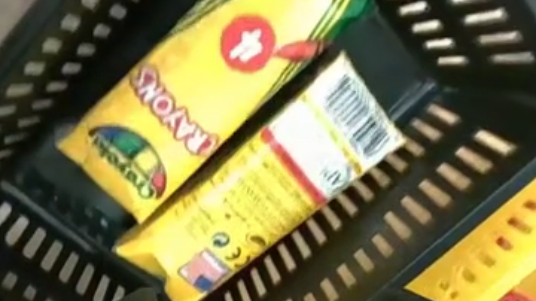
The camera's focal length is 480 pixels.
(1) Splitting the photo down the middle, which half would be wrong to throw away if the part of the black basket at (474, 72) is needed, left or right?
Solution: right
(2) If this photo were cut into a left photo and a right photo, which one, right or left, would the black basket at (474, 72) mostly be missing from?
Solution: left
